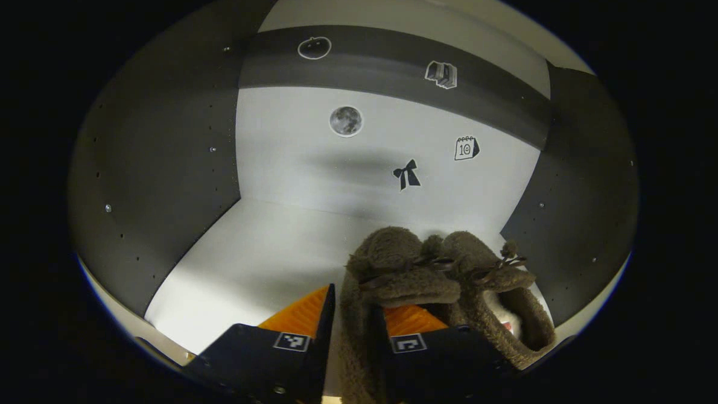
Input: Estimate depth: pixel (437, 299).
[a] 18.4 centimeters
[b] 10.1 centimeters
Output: b
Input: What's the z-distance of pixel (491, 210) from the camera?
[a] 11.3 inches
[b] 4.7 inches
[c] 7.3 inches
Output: a
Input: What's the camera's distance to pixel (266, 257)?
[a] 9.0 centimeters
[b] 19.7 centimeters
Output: b
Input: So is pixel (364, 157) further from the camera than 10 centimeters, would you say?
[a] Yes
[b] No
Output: a
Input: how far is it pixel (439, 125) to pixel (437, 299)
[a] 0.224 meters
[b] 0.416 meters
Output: a
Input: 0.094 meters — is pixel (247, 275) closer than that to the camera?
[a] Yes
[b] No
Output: b
